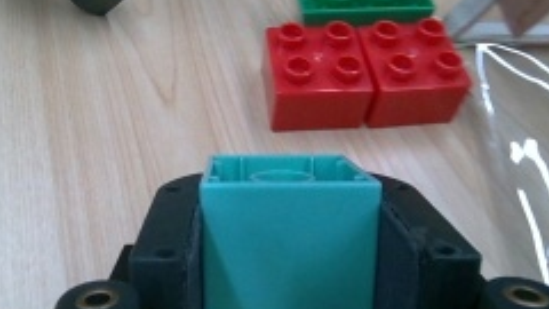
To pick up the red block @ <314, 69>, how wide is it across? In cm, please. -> 3.2 cm
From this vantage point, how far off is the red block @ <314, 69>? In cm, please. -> 15.7 cm
